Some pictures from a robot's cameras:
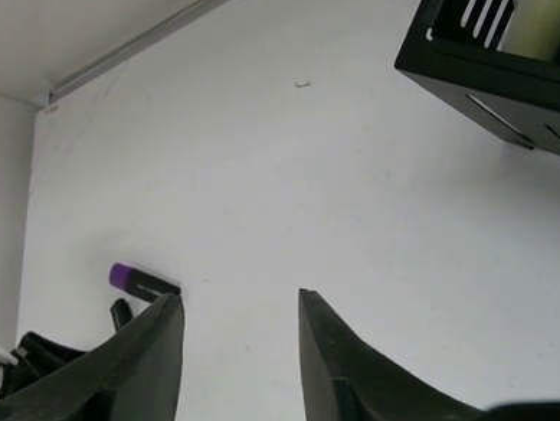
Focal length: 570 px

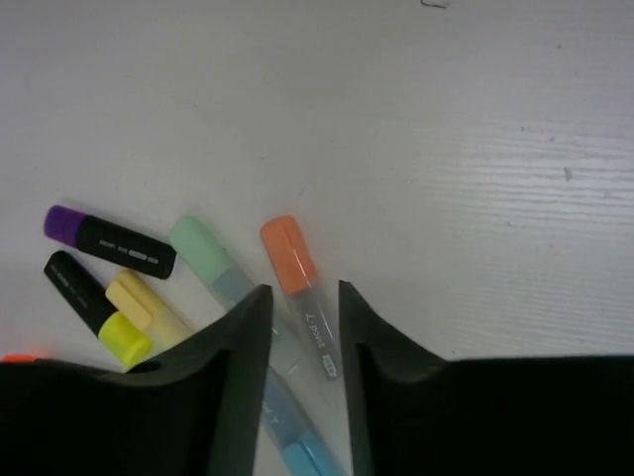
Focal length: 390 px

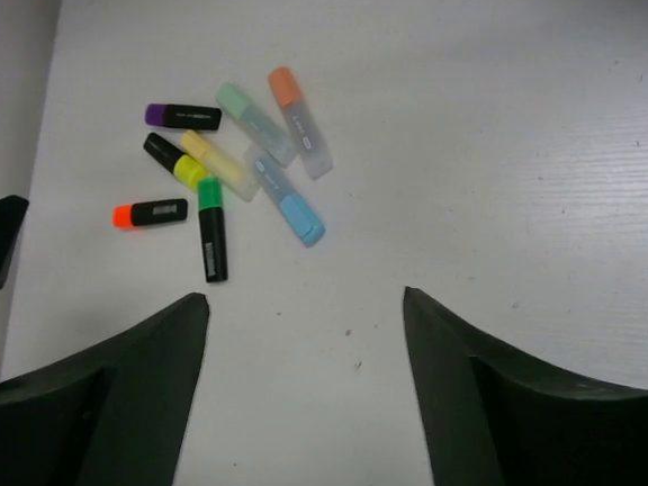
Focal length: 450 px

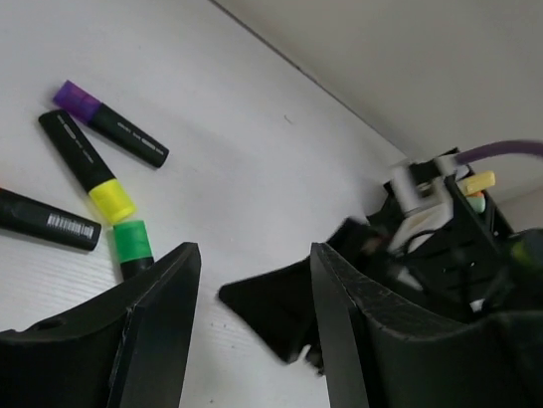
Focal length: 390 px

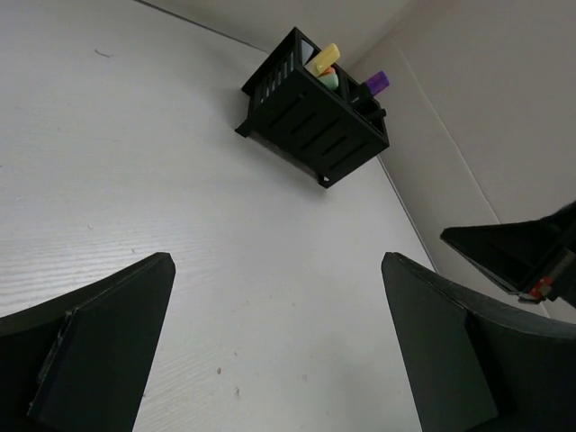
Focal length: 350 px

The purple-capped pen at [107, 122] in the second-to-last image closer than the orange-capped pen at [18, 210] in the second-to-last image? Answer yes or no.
No.

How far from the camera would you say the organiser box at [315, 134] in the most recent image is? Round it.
50 cm.

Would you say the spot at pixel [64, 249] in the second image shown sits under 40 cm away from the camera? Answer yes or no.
Yes.

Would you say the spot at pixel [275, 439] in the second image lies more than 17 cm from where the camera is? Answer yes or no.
Yes.

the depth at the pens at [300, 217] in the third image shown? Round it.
38 cm.

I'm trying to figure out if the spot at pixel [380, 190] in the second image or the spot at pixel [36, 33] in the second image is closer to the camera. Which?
The spot at pixel [380, 190] in the second image.

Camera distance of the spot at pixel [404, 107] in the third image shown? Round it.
37 cm.

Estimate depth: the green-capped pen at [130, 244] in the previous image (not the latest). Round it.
30 cm.

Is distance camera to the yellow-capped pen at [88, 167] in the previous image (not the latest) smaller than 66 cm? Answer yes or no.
Yes.

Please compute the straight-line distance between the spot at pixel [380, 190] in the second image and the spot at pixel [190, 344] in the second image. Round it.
16 cm.

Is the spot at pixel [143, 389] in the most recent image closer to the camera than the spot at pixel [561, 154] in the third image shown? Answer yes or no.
Yes.

